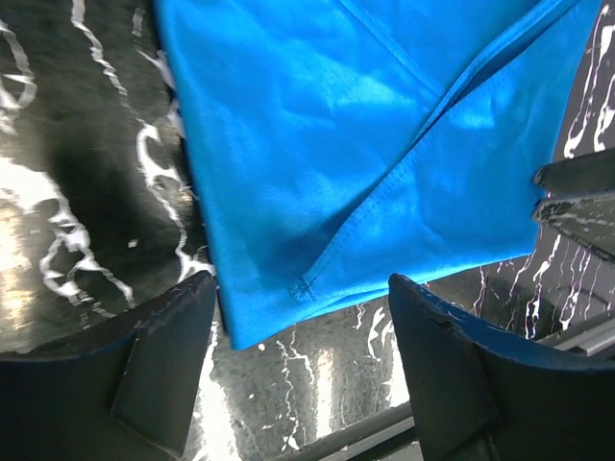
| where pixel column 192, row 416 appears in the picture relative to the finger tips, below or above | below |
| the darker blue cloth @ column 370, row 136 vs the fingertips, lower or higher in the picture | higher |
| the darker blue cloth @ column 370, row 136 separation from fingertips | 8.4 cm |
